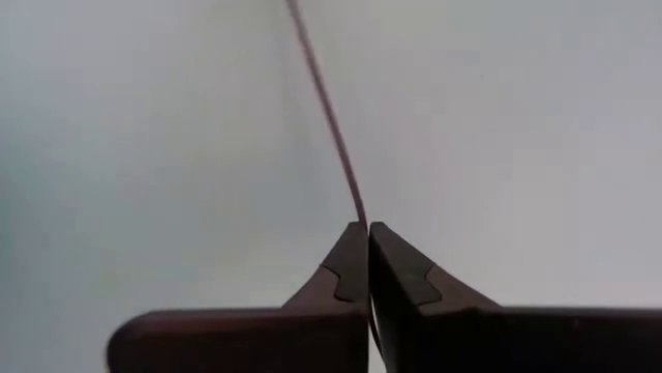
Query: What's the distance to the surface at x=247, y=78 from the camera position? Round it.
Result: Approximately 14 centimeters.
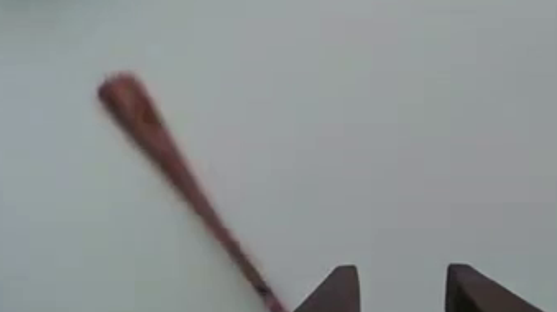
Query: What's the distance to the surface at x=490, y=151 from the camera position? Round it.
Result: Approximately 26 centimeters.
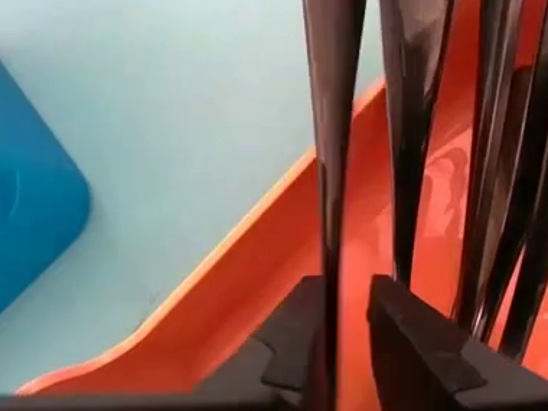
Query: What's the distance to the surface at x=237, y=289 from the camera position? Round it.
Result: Approximately 15 centimeters.
